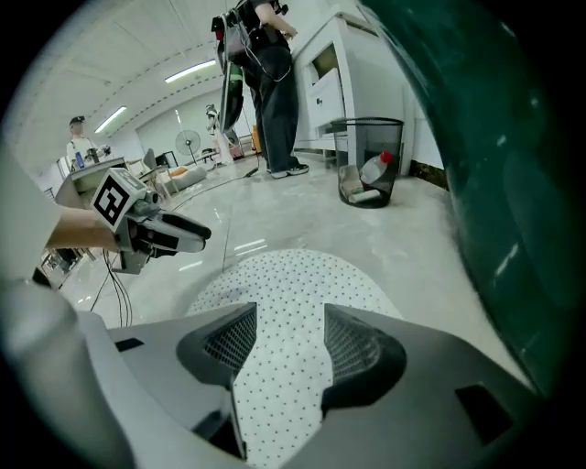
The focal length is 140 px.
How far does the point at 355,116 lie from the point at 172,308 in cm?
79.8

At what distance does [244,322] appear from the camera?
0.090 meters

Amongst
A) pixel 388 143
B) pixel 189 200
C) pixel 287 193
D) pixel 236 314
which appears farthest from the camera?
pixel 189 200

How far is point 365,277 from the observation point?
0.726ft

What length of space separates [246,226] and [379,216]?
41.2 cm

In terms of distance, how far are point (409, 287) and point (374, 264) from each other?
7.8cm

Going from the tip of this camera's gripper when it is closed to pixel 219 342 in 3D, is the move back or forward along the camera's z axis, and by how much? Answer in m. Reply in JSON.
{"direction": "back", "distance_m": 0.042}

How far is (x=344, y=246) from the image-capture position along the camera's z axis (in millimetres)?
295

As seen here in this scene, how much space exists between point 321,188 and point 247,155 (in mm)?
4410

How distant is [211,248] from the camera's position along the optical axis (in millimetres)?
377

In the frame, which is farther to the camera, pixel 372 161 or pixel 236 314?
pixel 372 161

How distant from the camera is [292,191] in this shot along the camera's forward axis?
628 millimetres

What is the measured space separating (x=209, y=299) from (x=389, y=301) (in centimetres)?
32.1

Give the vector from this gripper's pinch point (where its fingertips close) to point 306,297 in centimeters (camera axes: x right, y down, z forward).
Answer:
(3.0, 4.8, 10.8)

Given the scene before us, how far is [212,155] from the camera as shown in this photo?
3.565 metres

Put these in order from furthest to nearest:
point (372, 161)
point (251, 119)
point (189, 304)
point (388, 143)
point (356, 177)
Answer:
point (251, 119), point (356, 177), point (372, 161), point (388, 143), point (189, 304)

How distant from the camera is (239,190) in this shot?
839 millimetres

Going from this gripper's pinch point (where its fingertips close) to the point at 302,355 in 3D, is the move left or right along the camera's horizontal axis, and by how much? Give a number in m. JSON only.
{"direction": "right", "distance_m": 0.021}

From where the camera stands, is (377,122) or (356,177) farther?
(356,177)

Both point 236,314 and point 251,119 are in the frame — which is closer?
point 236,314

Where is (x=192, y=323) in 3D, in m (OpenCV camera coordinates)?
(-0.061, 0.055, 0.066)

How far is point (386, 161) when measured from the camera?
1.032 feet

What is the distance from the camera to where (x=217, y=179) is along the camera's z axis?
58.55 inches

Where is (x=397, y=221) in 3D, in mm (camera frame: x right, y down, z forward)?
(297, -40, 333)

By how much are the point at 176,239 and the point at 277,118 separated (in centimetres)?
81.8

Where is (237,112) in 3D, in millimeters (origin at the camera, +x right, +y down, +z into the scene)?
(-341, -772, 663)

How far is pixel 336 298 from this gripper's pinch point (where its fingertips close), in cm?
13.2
